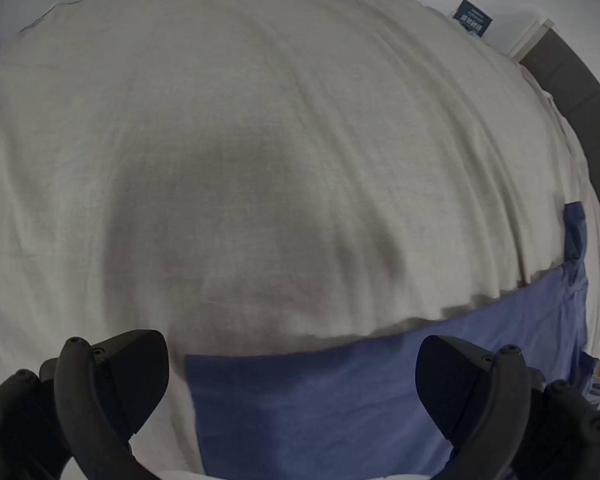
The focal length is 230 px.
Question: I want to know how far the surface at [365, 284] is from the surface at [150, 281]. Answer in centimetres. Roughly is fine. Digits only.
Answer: 11

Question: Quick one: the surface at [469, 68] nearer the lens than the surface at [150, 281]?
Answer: No.

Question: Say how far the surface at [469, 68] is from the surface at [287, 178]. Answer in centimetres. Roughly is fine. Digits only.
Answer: 41

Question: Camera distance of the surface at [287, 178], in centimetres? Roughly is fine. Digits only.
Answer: 13

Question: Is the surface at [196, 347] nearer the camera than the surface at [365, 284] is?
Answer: Yes.

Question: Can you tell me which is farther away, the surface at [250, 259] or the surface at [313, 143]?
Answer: surface at [313, 143]

